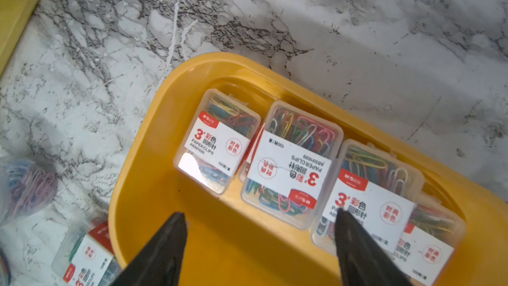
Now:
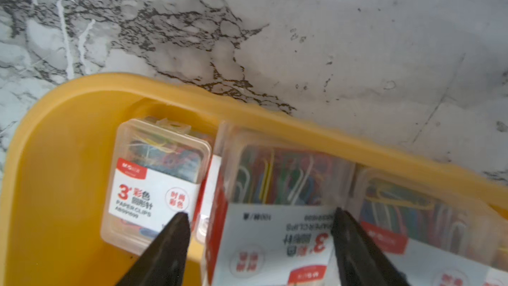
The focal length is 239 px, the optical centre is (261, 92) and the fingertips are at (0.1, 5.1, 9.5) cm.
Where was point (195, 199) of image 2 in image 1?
[245, 149]
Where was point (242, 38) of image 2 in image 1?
[294, 54]
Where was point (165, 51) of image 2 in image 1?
[240, 51]
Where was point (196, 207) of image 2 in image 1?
[244, 155]
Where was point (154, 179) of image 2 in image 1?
[222, 129]
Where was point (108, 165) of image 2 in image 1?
[192, 115]
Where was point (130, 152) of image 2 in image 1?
[208, 109]
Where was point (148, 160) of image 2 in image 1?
[219, 117]
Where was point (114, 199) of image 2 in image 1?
[190, 137]
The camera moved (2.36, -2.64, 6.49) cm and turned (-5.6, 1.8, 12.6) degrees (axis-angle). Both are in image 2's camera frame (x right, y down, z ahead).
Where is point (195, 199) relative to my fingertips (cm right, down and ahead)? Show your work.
Same point in image 1: (245, 149)
Lens distortion: small
Without the rotation = (245, 149) rotated by (5.6, -1.8, -12.6) degrees = (248, 128)
Disparity in y = 128 - 199 = -71 px
Pixels from centre = 128 - 92 = 36 px
Depth = (focal length * move down - pixels from centre * move ahead) / disparity = (239 * (-2.64) - 36 * 6.49) / (-71) = (-630.96 - 233.64) / (-71) = -864.6 / (-71) = 12.2 cm
Right of the camera ≈ -3.3 cm
Down from the camera ≈ 5.1 cm
Offset = (right, down, depth) - fingertips = (-3.3, 5.1, 12.2) - (0.1, 5.1, 9.5) = (-3.4, 0.0, 2.7) cm
Would the fingertips close on that exact spot? no
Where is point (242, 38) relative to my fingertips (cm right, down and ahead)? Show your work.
Same point in image 1: (294, 54)
Lens distortion: small
Without the rotation = (294, 54) rotated by (5.6, -1.8, -12.6) degrees = (275, 24)
Disparity in x = 275 - 242 = 33 px
Pixels from centre = 275 - 261 = 14 px
Depth = (focal length * move right - pixels from centre * move ahead) / disparity = (239 * 2.36 - 14 * 6.49) / 33 = (564.04 - 90.86) / 33 = 473.18 / 33 = 14.3 cm
Right of the camera ≈ -1.1 cm
Down from the camera ≈ -3.0 cm
Offset = (right, down, depth) - fingertips = (-1.1, -3.0, 14.3) - (0.1, 5.1, 9.5) = (-1.2, -8.1, 4.8) cm
Would the fingertips close on that exact spot? no
